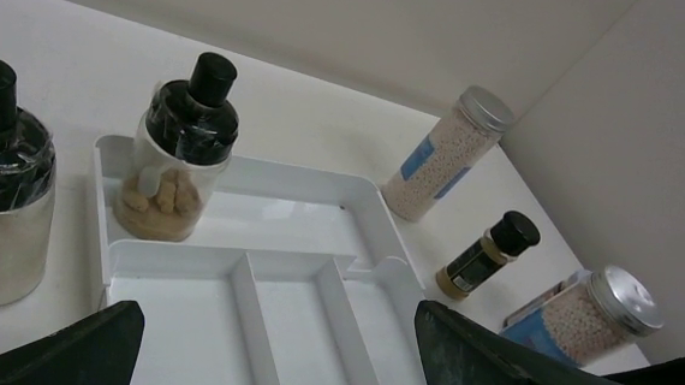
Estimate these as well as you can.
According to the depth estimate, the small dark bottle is 17.8 in from the camera.
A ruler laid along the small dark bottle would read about 4.3 in.
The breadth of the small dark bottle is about 1.3 in.
